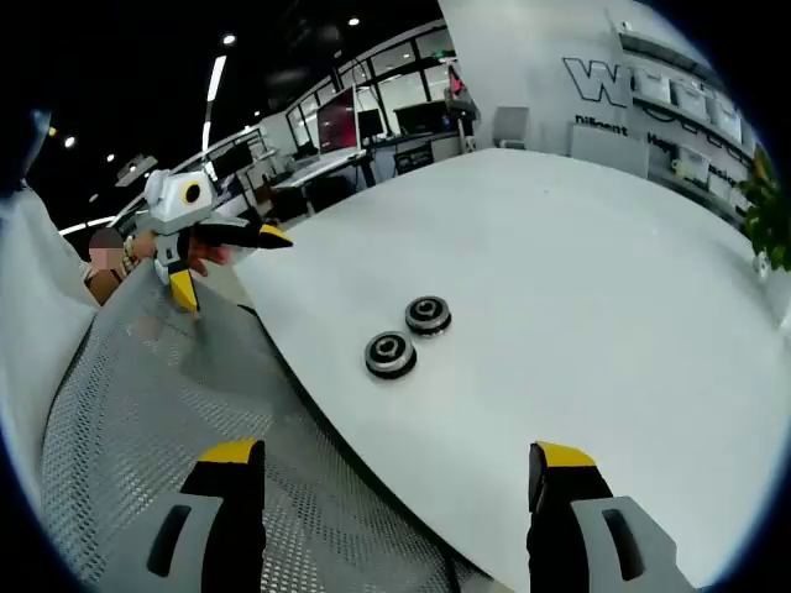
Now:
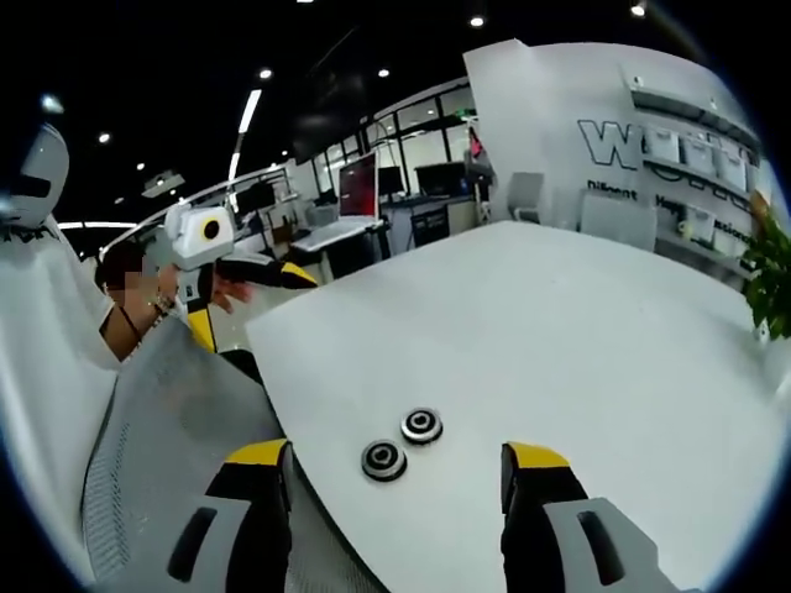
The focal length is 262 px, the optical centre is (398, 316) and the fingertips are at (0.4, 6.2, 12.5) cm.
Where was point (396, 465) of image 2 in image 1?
[403, 356]
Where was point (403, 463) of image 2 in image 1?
[411, 355]
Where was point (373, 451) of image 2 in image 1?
[378, 344]
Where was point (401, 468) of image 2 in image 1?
[409, 361]
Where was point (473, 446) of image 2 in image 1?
[485, 343]
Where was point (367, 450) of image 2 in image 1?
[371, 344]
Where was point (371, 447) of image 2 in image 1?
[375, 341]
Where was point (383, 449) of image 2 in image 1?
[389, 340]
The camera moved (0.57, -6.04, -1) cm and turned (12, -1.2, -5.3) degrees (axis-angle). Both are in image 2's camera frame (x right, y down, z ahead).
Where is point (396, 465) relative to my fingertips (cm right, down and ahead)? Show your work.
In image 1: (403, 356)
Lens distortion: too large to triangulate
Estimated depth ≈ 21.7 cm
Right of the camera ≈ -0.2 cm
Down from the camera ≈ 14.0 cm
Offset = (right, down, depth) - fingertips = (-0.2, 14.0, 21.7) - (0.4, 6.2, 12.5) = (-0.6, 7.8, 9.2) cm
Between the fingers? no
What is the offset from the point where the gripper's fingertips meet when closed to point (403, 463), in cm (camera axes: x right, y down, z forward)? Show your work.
In image 1: (411, 355)
Lens distortion: too large to triangulate
Estimated depth ≈ 22.2 cm
Right of the camera ≈ 0.5 cm
Down from the camera ≈ 14.1 cm
Offset = (right, down, depth) - fingertips = (0.5, 14.1, 22.2) - (0.4, 6.2, 12.5) = (0.1, 7.9, 9.7) cm
Between the fingers? no
